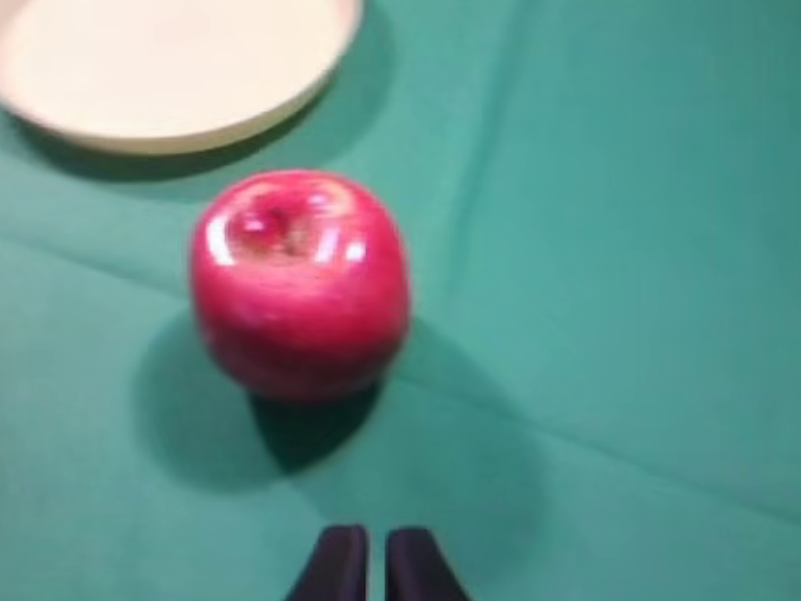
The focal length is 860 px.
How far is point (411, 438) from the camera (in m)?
0.311
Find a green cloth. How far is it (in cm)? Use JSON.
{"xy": [646, 157], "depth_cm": 37.9}
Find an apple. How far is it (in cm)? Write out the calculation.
Pixel: (298, 276)
Edge pixels: (287, 171), (311, 400)
Apparent span = √((311 − 287)² + (400 − 171)²) = 230 px
Physical span ≈ 7.7 cm
Distance = focal length × physical span / apparent span = 860 × 7.7 / 230 = 28.8 cm
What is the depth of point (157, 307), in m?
0.343
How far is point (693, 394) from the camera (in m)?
0.318
